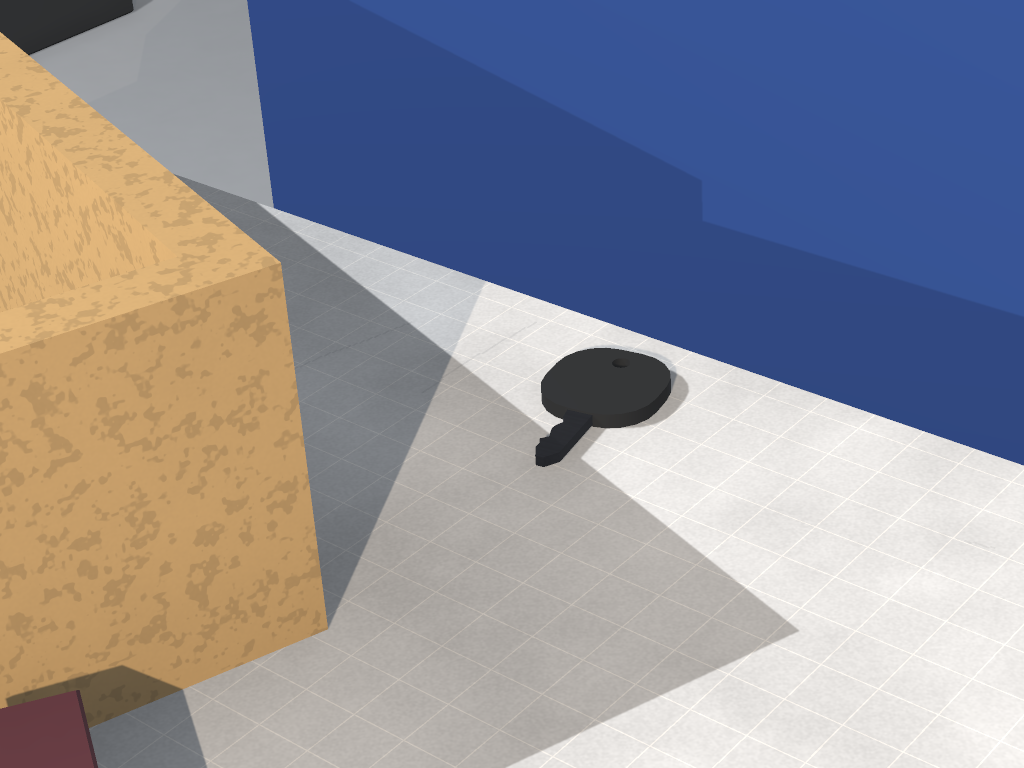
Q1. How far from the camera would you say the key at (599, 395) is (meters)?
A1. 0.435

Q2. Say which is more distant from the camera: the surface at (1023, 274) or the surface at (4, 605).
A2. surface at (1023, 274)

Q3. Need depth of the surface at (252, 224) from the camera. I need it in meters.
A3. 0.521

